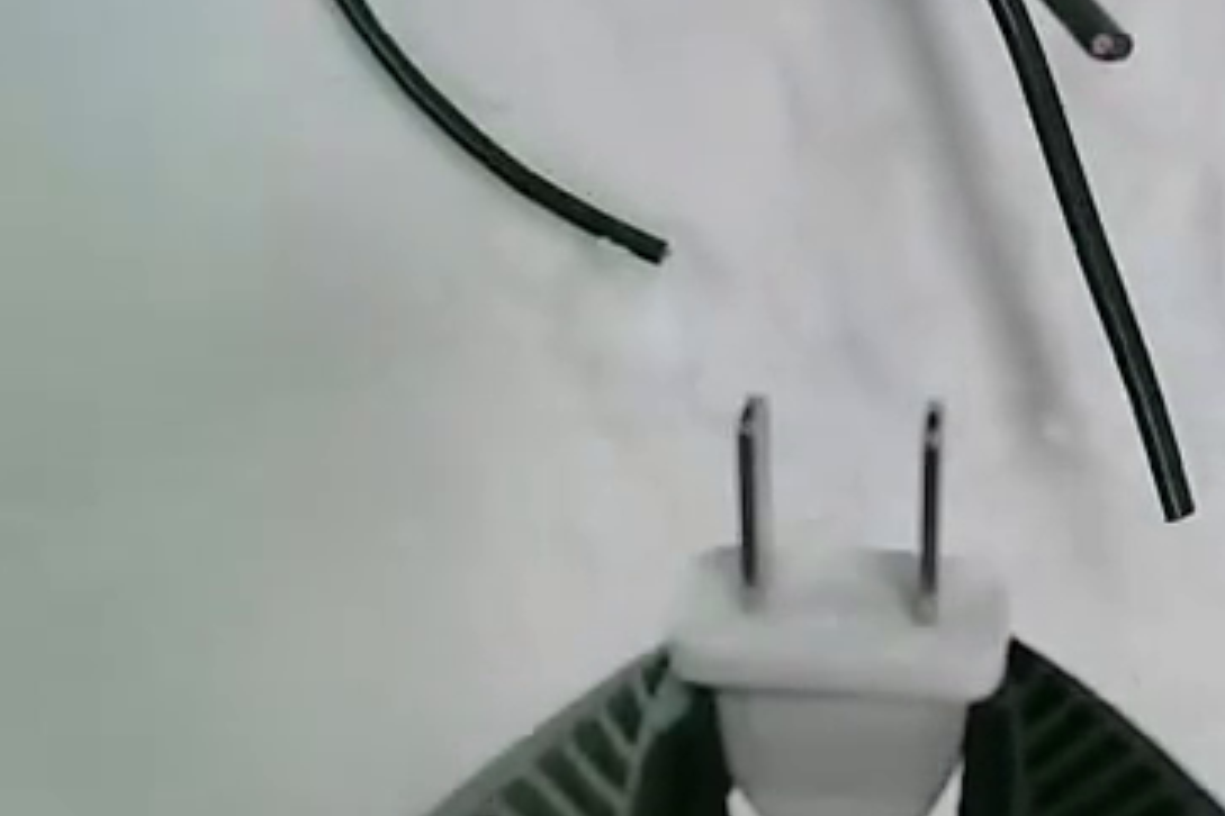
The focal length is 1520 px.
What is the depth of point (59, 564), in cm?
27.1
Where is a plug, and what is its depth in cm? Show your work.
Pixel: (831, 625)
Endpoints: (673, 660), (959, 752)
Size in pixels = √((959 − 673)² + (752 − 660)²) = 300 px
Actual size ≈ 2.4 cm
Distance from the camera = focal length × actual size / size in pixels = 1520 × 2.4 / 300 = 12.2 cm
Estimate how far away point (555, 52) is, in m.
0.236
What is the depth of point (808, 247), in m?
0.239
